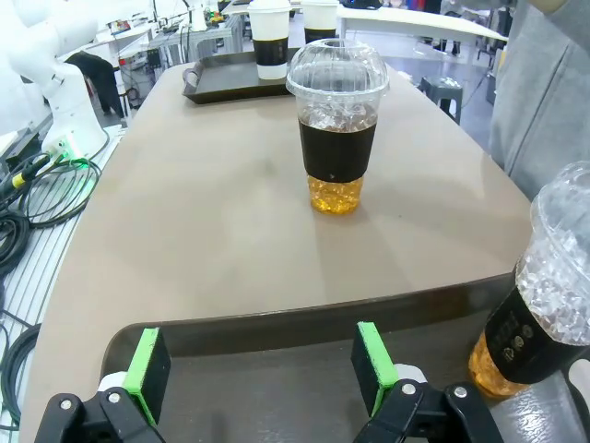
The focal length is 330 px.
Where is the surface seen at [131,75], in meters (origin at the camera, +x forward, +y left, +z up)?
(2.599, 1.514, 1.424)

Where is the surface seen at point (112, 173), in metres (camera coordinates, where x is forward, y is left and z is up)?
(0.444, 0.273, 0.084)

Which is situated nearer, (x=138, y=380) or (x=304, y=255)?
(x=138, y=380)

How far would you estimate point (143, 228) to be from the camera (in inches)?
13.93

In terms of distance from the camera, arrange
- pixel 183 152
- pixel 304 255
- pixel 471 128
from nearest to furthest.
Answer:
pixel 304 255 < pixel 183 152 < pixel 471 128

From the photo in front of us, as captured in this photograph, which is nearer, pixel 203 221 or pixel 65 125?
pixel 203 221

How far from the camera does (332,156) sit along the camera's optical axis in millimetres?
299

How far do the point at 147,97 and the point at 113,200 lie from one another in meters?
0.388

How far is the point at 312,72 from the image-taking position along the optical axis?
0.252m

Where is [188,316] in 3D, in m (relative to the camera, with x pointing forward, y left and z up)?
(0.272, 0.092, -0.074)

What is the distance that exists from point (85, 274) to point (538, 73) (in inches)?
24.39

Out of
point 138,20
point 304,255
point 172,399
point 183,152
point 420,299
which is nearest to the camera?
point 172,399

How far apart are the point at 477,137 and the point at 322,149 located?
8.166 feet

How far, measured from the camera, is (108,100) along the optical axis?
2486 mm

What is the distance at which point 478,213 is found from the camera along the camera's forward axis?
35.8cm

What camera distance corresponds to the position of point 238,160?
0.446 metres

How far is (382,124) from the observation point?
0.520 m

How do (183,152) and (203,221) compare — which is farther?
(183,152)

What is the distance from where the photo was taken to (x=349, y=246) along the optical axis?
0.326 meters

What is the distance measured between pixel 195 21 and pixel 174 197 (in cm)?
214.1

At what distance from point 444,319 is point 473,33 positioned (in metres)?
2.119

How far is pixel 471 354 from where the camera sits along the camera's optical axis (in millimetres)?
228

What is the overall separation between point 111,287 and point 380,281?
26.0 cm
